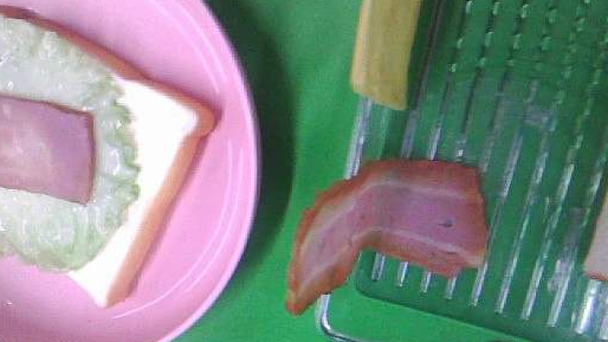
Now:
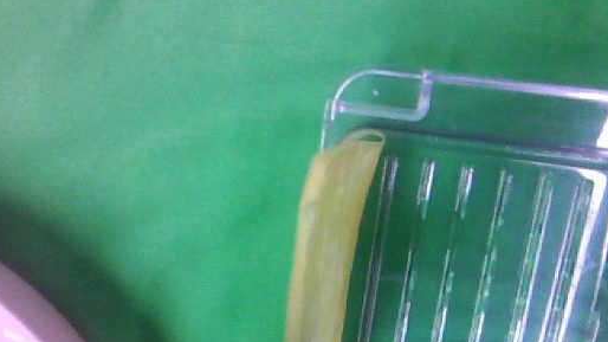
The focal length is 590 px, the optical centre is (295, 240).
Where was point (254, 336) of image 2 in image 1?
[344, 53]
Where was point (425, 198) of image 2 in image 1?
out of view
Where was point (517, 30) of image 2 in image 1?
out of view
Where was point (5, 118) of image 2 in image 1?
out of view
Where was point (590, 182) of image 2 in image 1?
out of view
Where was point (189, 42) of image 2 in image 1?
out of view
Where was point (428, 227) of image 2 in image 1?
out of view
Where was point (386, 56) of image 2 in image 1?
out of view
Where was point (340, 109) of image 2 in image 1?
out of view
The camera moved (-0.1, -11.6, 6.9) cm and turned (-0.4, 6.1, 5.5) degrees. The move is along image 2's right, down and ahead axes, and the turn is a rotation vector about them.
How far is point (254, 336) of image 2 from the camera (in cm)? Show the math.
Same point in image 1: (344, 53)
Lens distortion: small
Corrected for the turn = (344, 53) rotated by (0.4, -6.1, -5.5) degrees = (263, 48)
Disparity in y = 48 − 336 = -288 px
Pixels from centre = 48 − 240 = -192 px
Depth = (focal length × move down − pixels from centre × move ahead) ÷ disparity = (590 × (-11.6) − (-192) × 6.9) ÷ (-288) = (-6844 − (-1324.8)) ÷ (-288) = -5519.2 ÷ (-288) = 19.2 cm
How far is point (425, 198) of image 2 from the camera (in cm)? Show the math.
Same point in image 1: out of view, so can't triangulate
Estimated depth ≈ 17.7 cm
